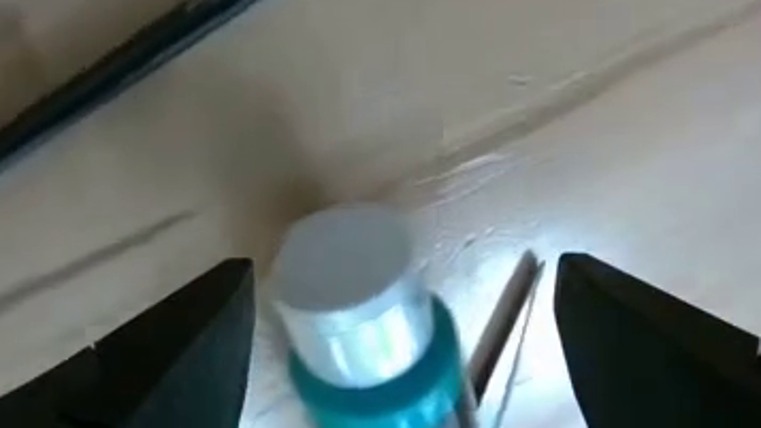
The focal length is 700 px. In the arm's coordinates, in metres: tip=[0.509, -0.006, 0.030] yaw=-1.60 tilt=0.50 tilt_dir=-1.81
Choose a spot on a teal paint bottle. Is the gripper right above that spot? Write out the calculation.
Teal paint bottle: at (374, 363)
Going straight down, the gripper lands at: (393, 265)
Error right in the image ≈ -0.006 m
Error up in the image ≈ -0.014 m
Image right, in the arm's axes = (cos(yaw), sin(yaw)) = (cos(-1.60), sin(-1.60)) = (-0.029, -1.000)
Image up, in the arm's axes = (-sin(yaw), cos(yaw)) = (1.000, -0.029)
Move = error right · image right + error up · image up = -0.006 · (-0.029, -1.000) + (-0.014) · (1.000, -0.029) = (-0.014, 0.006) m
Target = tip + move = (0.509, -0.006) + (-0.014, 0.006) = (0.495, 0.000) m
Length of the move = √((-0.014)² + 0.006²) = 0.015 m
Lined up (within 0.02 m)? 0.015 < 0.02, so yes
